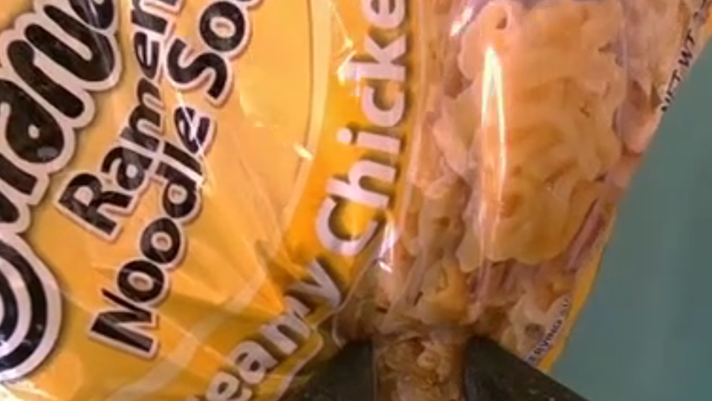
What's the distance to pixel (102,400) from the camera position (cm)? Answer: About 8.6 cm.
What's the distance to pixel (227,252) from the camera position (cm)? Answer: About 8.7 cm.
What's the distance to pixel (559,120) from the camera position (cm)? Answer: About 8.8 cm.
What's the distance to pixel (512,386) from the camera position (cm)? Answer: About 8.3 cm.
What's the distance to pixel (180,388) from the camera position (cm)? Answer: About 8.8 cm.
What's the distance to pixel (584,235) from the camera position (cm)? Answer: About 9.5 cm.
